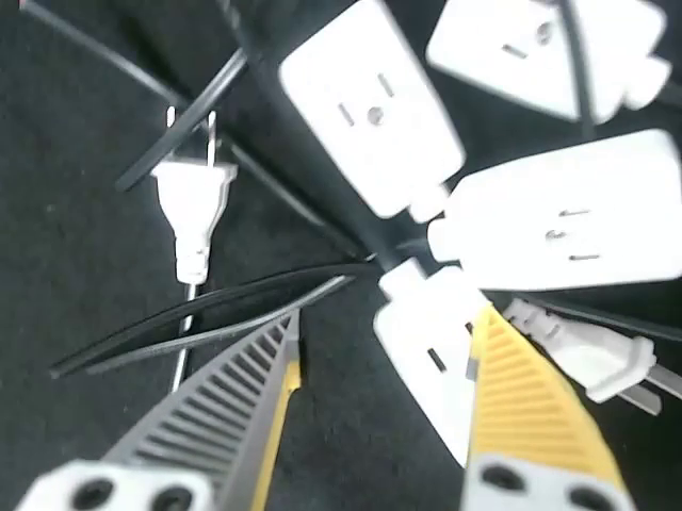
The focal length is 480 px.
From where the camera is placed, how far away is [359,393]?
0.158 metres

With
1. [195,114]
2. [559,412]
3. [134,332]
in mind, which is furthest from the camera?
[134,332]

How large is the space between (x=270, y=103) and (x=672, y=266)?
0.105 m

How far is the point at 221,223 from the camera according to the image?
5.72 inches

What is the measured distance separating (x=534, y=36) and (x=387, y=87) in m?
0.034

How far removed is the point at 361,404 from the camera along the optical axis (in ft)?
0.521

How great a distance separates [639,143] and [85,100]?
13.9 centimetres

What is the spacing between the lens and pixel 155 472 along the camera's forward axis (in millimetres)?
73

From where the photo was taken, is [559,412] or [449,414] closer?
[559,412]

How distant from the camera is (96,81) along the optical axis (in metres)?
0.136

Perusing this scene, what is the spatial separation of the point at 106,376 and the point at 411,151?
0.410ft

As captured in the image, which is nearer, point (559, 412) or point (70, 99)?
point (559, 412)

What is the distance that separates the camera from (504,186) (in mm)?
114

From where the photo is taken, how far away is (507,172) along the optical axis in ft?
0.377

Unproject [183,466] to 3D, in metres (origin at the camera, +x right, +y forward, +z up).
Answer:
(-0.024, 0.079, -0.035)

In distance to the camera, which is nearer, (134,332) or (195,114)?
(195,114)

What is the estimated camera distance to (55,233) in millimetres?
150

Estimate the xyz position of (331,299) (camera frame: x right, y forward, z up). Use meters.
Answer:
(0.001, 0.149, -0.015)

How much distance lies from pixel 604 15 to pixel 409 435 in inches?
5.12

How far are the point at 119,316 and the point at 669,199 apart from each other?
0.498ft

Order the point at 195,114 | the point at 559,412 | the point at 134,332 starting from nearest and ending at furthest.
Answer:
the point at 559,412, the point at 195,114, the point at 134,332

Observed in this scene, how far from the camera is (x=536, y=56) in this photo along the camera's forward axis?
4.38 inches

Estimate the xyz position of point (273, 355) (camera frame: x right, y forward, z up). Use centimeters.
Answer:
(-1.3, 11.2, -2.4)
